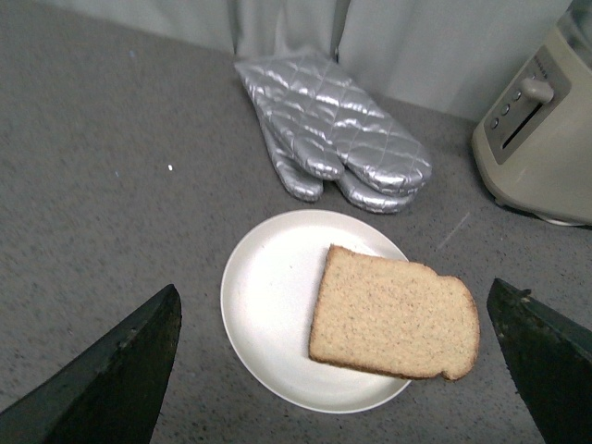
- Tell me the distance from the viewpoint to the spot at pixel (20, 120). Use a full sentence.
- As far as I can tell, the spot at pixel (20, 120) is 40.1 centimeters from the camera.
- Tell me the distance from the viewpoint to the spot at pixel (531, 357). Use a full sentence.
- As far as I can tell, the spot at pixel (531, 357) is 8.3 centimeters from the camera.
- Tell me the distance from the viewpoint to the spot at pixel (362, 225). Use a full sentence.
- As far as I can tell, the spot at pixel (362, 225) is 38.3 centimeters from the camera.
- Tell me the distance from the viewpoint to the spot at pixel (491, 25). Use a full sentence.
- As far as I can tell, the spot at pixel (491, 25) is 46.8 centimeters from the camera.
